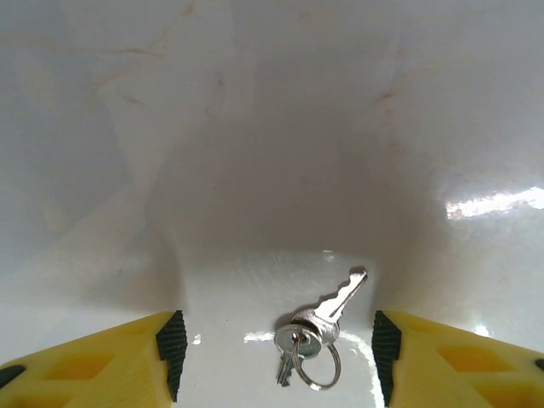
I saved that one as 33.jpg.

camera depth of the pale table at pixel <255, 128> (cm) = 7.3
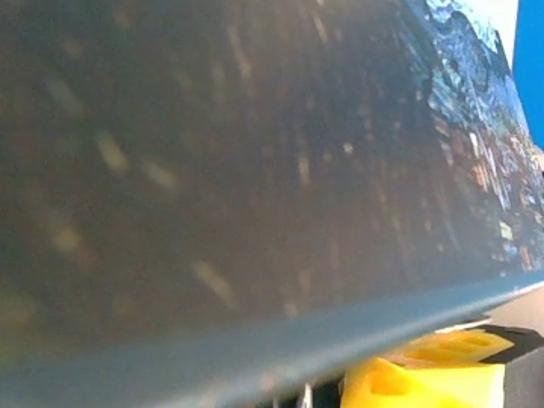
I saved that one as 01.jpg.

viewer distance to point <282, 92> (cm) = 6.1
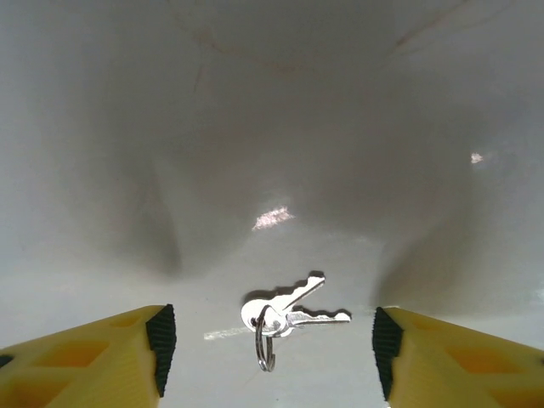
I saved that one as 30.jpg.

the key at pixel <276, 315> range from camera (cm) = 10.4
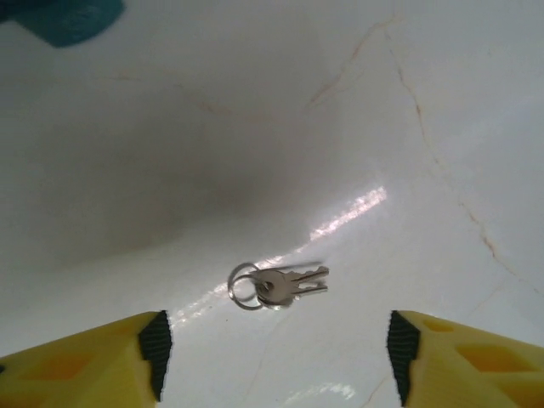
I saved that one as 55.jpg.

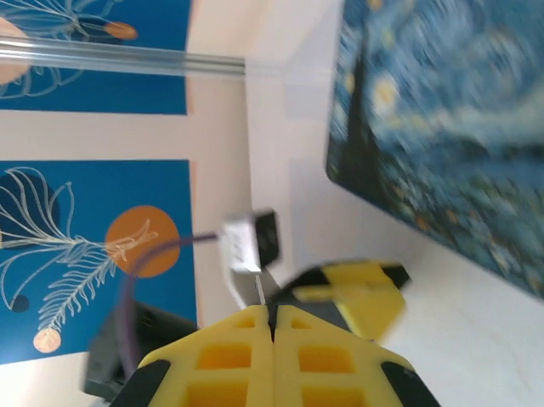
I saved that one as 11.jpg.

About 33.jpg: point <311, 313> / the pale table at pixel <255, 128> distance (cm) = 5.5
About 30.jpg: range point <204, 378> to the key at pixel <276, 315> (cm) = 5.0
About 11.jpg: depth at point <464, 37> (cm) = 12.9
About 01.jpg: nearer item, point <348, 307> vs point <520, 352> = point <348, 307>
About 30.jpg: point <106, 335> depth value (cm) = 7.3
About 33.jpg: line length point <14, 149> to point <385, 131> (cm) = 8.7
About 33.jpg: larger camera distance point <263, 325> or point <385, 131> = point <263, 325>
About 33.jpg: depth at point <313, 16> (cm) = 6.2
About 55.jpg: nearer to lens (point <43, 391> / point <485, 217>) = point <43, 391>
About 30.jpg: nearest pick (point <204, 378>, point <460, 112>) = point <460, 112>
